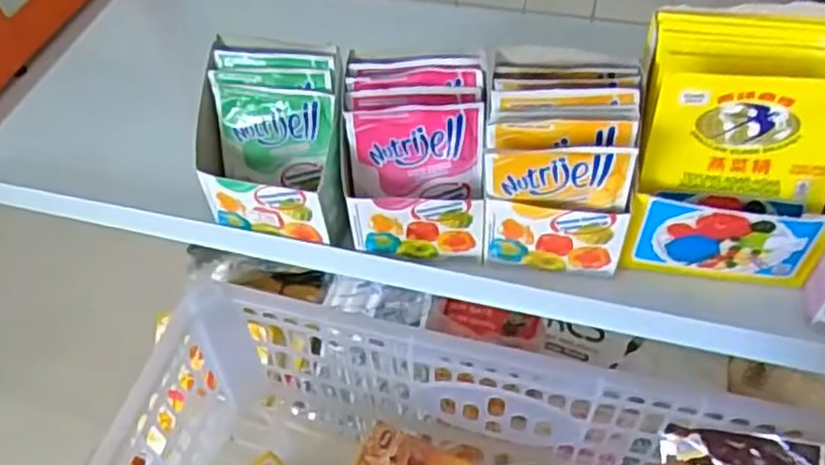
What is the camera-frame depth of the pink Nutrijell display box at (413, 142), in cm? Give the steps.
Opposite edges: (413, 55), (413, 258)
True span across the view ≈ 12.2 cm
Span in the image = 258 − 55 = 203 px
Focal length ≈ 720 px
Distance = focal length × true span / span in the image = 720 × 12.2 / 203 = 43.3 cm
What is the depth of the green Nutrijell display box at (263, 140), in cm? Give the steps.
Opposite edges: (271, 40), (271, 234)
True span across the view ≈ 12.0 cm
Span in the image = 234 − 40 = 194 px
Distance = focal length × true span / span in the image = 720 × 12.0 / 194 = 44.5 cm
